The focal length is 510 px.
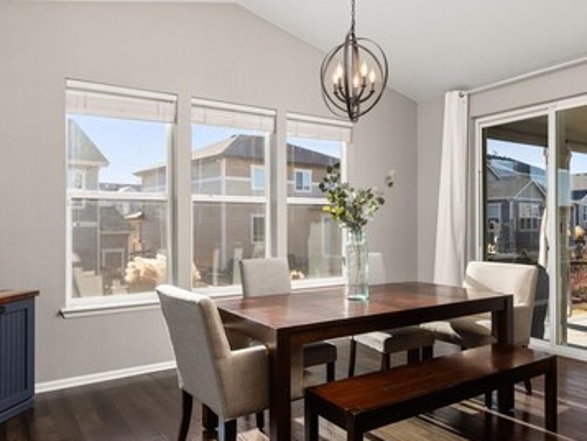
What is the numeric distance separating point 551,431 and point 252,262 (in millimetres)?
2112

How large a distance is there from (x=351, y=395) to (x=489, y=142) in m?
3.74

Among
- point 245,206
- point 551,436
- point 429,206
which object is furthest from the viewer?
point 429,206

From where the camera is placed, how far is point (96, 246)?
408 centimetres

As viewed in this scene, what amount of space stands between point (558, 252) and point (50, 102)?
4364mm

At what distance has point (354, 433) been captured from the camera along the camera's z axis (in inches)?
80.6

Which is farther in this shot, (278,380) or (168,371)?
(168,371)

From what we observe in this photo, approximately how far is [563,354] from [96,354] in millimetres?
3969

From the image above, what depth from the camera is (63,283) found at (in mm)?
3791

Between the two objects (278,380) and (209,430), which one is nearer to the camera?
(278,380)

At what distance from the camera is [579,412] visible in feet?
10.2

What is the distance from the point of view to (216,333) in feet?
7.11

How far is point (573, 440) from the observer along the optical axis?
2.70 metres

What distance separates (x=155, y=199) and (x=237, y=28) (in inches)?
66.5

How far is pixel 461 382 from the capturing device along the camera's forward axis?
2.43 m

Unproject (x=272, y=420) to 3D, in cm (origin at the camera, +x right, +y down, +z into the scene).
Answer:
(-9, 89, 225)

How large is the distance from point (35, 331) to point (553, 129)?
454 cm

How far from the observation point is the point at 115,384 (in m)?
3.83

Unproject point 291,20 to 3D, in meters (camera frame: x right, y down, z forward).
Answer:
(-0.01, -1.79, 4.67)

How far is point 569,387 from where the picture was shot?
11.8 ft

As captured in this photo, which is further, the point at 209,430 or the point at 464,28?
the point at 464,28

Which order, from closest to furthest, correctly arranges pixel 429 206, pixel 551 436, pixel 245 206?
pixel 551 436, pixel 245 206, pixel 429 206

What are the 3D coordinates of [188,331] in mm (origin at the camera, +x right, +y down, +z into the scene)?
(-467, 498, 2276)
